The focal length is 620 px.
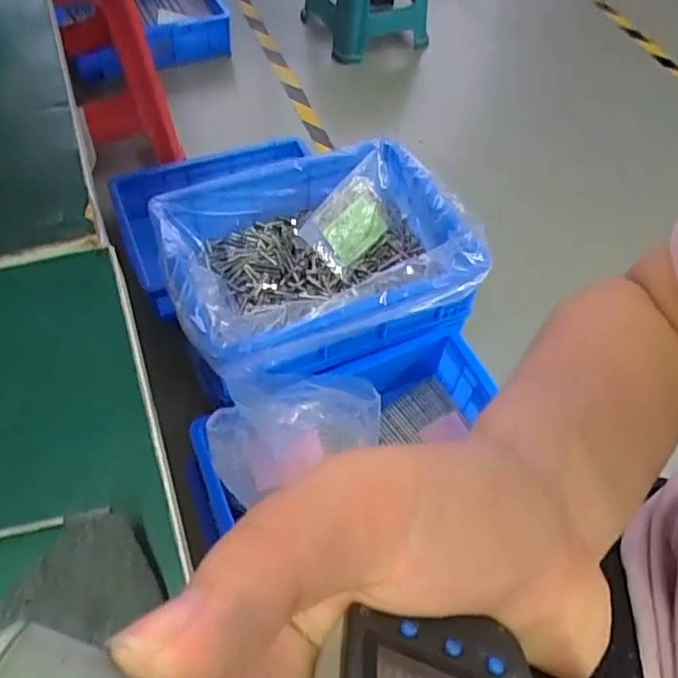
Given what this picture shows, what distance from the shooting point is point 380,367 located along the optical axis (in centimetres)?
87.8

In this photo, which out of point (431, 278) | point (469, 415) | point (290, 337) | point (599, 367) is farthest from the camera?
point (469, 415)

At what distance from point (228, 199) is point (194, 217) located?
5.8 cm

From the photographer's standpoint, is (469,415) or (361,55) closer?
(469,415)

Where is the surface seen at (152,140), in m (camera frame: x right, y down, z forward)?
(-0.361, -0.384, 1.205)

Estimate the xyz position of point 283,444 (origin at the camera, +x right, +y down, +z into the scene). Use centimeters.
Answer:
(-6.7, 13.0, 76.3)

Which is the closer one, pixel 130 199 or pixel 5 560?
pixel 5 560

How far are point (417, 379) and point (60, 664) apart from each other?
854 mm

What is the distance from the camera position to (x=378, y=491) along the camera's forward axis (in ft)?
0.397

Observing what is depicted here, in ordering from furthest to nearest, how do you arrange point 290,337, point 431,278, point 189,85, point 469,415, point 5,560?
point 189,85 → point 469,415 → point 431,278 → point 290,337 → point 5,560

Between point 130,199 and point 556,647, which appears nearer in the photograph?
point 556,647

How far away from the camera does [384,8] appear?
1478mm

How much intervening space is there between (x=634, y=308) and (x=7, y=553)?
25.4 centimetres

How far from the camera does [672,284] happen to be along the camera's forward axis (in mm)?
258

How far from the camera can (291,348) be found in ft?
2.535

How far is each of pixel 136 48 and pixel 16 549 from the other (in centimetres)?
104.0

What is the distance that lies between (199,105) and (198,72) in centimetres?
8.8

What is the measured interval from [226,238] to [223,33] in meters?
0.679

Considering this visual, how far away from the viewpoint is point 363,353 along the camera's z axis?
0.862 metres

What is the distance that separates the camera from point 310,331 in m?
0.777

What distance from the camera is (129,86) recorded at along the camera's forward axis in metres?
1.120

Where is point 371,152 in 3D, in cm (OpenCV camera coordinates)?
(4.9, -27.9, 93.4)

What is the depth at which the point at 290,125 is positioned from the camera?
143.8 cm
